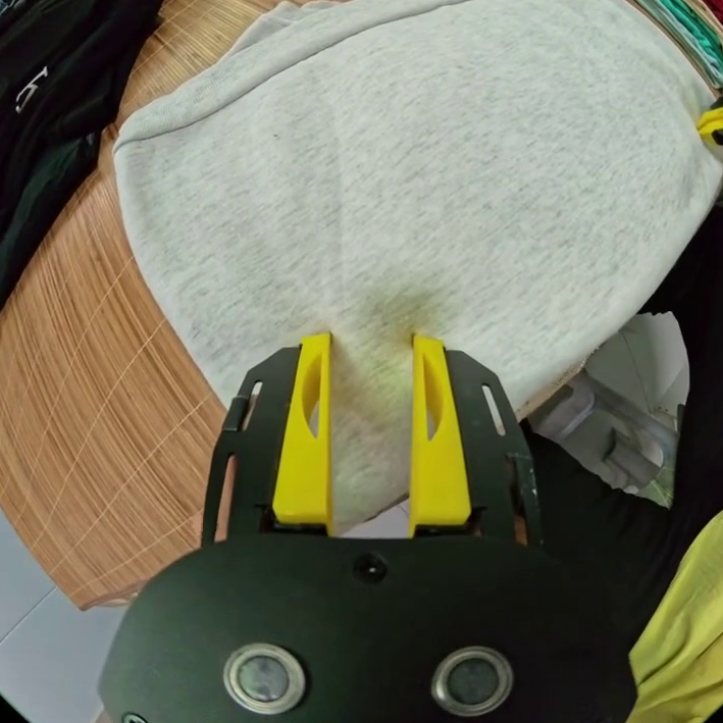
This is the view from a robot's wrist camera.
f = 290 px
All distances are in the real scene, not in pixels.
What is the direct line distance between pixel (243, 126) and pixel (512, 332)? Reply in plain English. ~11.3 in
How far away from the viewer does pixel (255, 130) sit? Reply in plain English. Roughly 7.4 in from the viewpoint.
does pixel (495, 274) exceed 3 in in distance from the camera yes
Tell me the distance from the camera to pixel (243, 126). Reply in plain English. 7.4 in, roughly.
Straight-line distance, pixel (203, 218) to pixel (504, 365)? Reply in plain English. Around 10.5 in.
How far is pixel (617, 239) to pixel (495, 274)? Reply in plain English. About 5.4 in apart.
In this picture, how far from the camera is pixel (512, 332)? Reply in plain English. Around 8.2 in.
